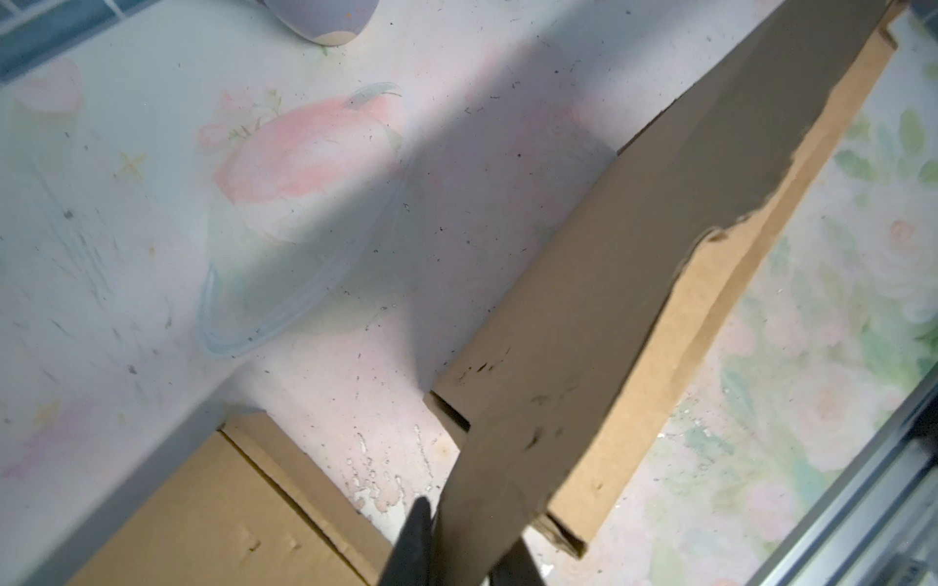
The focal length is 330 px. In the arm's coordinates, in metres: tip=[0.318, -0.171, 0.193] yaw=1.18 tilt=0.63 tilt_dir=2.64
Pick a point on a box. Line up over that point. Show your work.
Box: pixel (249, 517)
Spot straight below the gripper: (453, 510)
Offset right in the image ≈ -0.120 m
Offset up in the image ≈ -0.047 m
Image right, in the arm's axes = (cos(yaw), sin(yaw)) = (cos(1.18), sin(1.18)) = (0.381, 0.925)
Image up, in the arm's axes = (-sin(yaw), cos(yaw)) = (-0.925, 0.381)
Move = offset right * image right + offset up * image up = -0.120 * (0.381, 0.925) + (-0.047) * (-0.925, 0.381) = (-0.002, -0.129) m
New position = tip + move = (0.318, -0.171) + (-0.002, -0.129) = (0.316, -0.300) m
Distance to move = sqrt((-0.002)^2 + (-0.129)^2) = 0.129 m
Lined up to begin with (within 0.02 m)? 0.129 >= 0.02, so no
